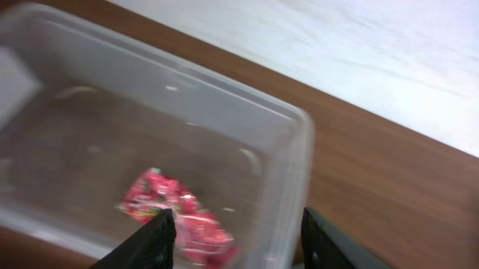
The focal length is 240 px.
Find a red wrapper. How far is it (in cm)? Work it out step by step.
Position in the image: (157, 193)
Opposite edges: (133, 183), (232, 254)
Size in pixels = √((232 − 133)² + (254 − 183)²) = 122 px
Physical size ≈ 13.9 cm
Distance from the camera = focal length × physical size ÷ size in pixels = 240 × 13.9 ÷ 122 = 27.3 cm
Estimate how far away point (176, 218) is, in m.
0.267
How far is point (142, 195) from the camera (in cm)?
27.3
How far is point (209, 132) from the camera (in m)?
0.333
